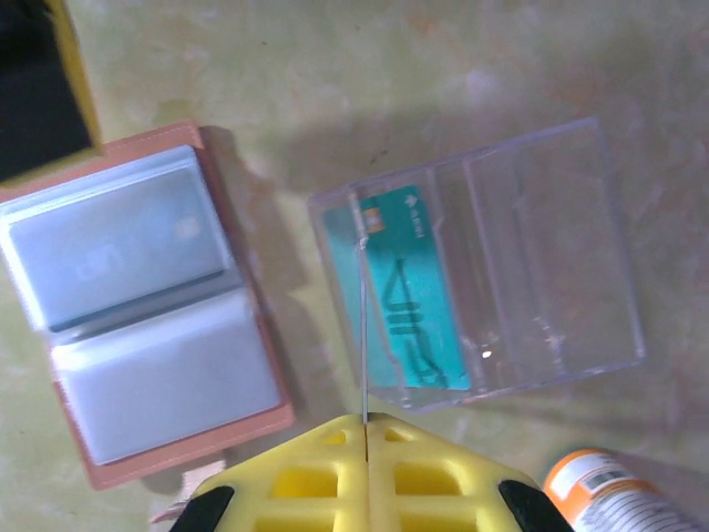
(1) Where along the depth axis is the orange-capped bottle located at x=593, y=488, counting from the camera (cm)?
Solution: ~21.4 cm.
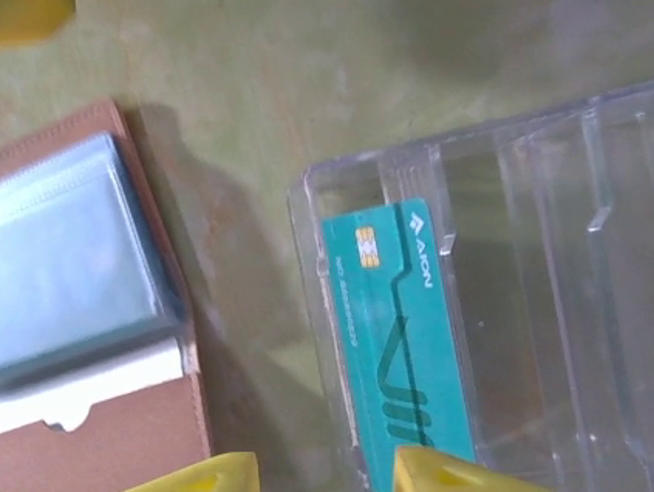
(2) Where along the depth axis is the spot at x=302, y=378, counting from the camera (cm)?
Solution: ~20.4 cm.
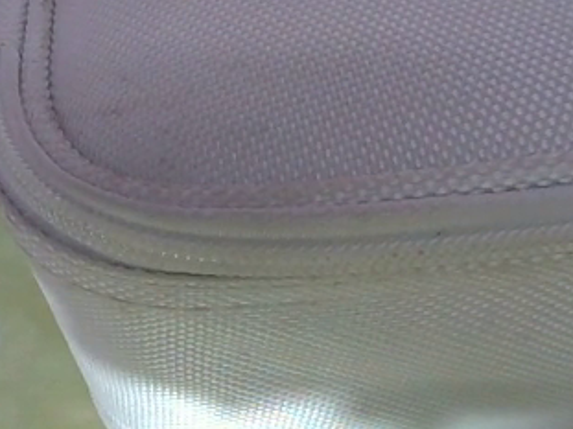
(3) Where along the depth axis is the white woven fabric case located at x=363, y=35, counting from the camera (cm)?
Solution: ~11.6 cm.
